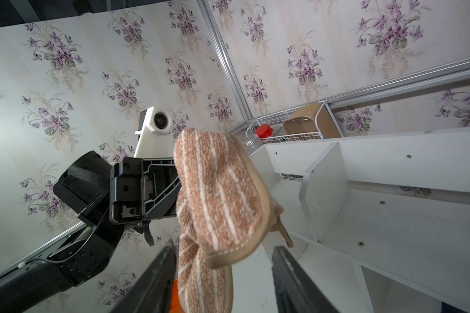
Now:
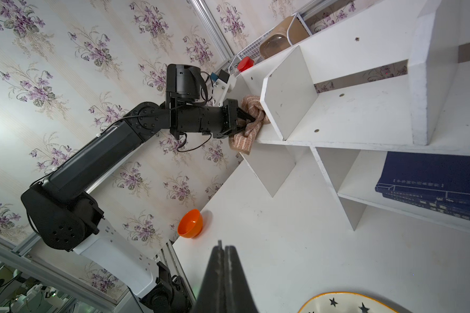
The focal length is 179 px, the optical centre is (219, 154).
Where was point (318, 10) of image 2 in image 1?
[345, 104]
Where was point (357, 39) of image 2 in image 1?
[409, 156]
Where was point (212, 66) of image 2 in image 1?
[229, 123]
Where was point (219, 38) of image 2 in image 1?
[240, 100]
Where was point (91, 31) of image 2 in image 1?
[124, 75]
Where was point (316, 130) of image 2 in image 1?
[360, 243]
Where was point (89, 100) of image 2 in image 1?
[102, 136]
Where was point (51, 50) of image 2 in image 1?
[80, 85]
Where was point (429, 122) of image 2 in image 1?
out of view
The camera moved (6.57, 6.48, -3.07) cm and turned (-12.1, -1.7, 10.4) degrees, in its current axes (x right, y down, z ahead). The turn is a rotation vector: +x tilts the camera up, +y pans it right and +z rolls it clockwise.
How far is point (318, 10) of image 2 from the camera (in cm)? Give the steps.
Match in image 1: (345, 104)
Lens distortion: small, but non-square pixels can throw off triangulation
Depth by eye ≈ 47.2 cm
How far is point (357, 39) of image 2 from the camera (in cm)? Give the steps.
Match in image 1: (409, 156)
Lens distortion: small, but non-square pixels can throw off triangulation
Depth by eye ≈ 27.6 cm
